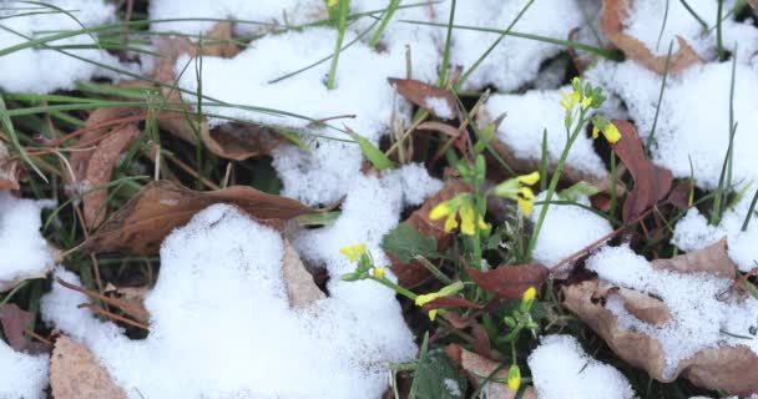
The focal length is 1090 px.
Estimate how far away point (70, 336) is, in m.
0.41
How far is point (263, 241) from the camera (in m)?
0.41
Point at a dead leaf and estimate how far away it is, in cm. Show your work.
Location: (180, 211)
Endpoints: (82, 246), (314, 211)
Size in the image = √((314 − 82)² + (246 − 211)²) = 235 px
Real size ≈ 8.8 cm
Depth = focal length × real size ÷ size in the image = 1090 × 8.8 ÷ 235 = 40.8 cm
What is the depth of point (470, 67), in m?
0.43
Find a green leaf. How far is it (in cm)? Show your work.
Location: (409, 243)
Endpoints: (382, 238), (439, 254)
Size in the image = √((439 − 382)² + (254 − 238)²) = 59 px
Real size ≈ 2.2 cm
Depth = focal length × real size ÷ size in the image = 1090 × 2.2 ÷ 59 = 40.6 cm
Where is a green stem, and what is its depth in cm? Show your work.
Location: (555, 183)
Endpoints: (526, 261), (582, 109)
Size in the image = √((582 − 526)² + (261 − 109)²) = 162 px
Real size ≈ 5.4 cm
Depth = focal length × real size ÷ size in the image = 1090 × 5.4 ÷ 162 = 36.3 cm
